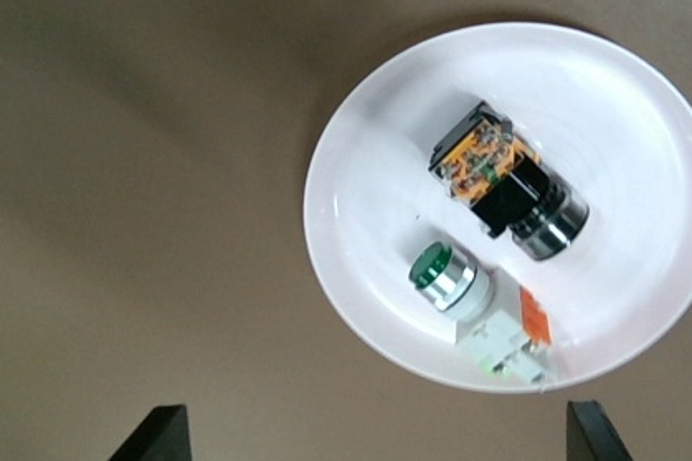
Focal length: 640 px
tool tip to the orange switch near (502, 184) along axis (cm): 10.0
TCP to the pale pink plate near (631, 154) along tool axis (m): 0.120
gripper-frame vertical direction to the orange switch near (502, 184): up
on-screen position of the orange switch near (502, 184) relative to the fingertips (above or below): above
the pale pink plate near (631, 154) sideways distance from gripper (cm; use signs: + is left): -10.4
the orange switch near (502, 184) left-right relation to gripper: right
